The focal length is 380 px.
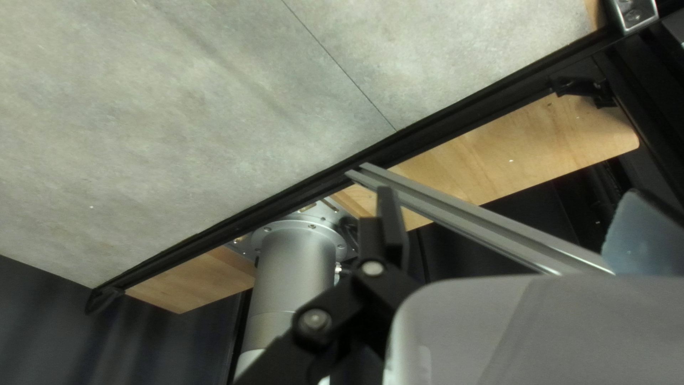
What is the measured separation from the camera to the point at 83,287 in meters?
0.639

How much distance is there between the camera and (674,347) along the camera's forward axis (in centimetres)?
6.6

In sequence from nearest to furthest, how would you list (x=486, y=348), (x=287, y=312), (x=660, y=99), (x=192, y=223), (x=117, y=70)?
(x=486, y=348) → (x=660, y=99) → (x=117, y=70) → (x=287, y=312) → (x=192, y=223)

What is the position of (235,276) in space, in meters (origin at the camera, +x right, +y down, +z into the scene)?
(-0.159, 0.125, 0.589)

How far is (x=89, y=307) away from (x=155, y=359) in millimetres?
155

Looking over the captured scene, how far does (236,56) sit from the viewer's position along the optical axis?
0.980 ft

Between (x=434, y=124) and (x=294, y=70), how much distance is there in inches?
5.04

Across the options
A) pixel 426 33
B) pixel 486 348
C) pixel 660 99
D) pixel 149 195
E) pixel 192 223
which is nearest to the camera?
pixel 486 348

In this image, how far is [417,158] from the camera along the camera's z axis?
383mm

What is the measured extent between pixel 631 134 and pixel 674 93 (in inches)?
5.24

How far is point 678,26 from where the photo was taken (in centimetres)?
24.1

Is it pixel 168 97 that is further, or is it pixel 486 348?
pixel 168 97

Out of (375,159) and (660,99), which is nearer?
(660,99)

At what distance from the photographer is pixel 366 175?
0.352m

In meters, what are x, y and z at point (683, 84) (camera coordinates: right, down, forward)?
(0.204, -0.065, 0.227)

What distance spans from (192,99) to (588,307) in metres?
0.331

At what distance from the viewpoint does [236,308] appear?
2.868ft

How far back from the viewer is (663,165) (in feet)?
0.714

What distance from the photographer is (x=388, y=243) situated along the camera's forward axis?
11.7 centimetres

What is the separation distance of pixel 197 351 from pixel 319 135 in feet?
1.994

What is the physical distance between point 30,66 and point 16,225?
295 mm

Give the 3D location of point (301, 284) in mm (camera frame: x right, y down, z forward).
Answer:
(-41, 99, 425)

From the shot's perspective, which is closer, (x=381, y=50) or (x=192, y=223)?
(x=381, y=50)
